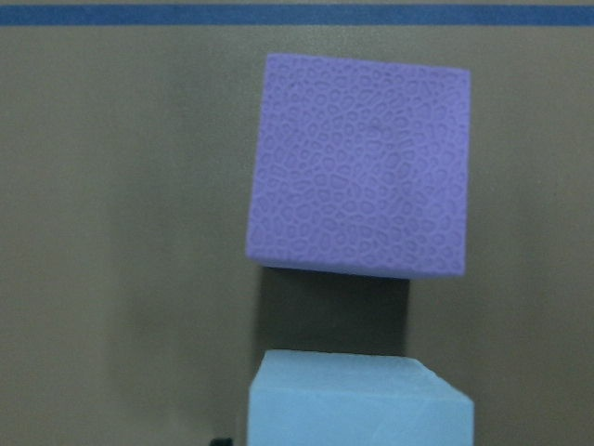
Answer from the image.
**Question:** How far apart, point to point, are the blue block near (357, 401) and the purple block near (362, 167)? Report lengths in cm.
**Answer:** Straight line: 6.3 cm.

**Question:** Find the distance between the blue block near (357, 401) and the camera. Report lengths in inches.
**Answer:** Around 4.5 in.

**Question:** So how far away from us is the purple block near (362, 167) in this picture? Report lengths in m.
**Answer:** Close to 0.120 m.

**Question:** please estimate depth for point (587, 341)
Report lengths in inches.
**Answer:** I'd estimate 6.8 in.

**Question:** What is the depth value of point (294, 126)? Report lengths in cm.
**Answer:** I'd say 12.2 cm.

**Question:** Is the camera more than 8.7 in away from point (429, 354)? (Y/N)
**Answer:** N

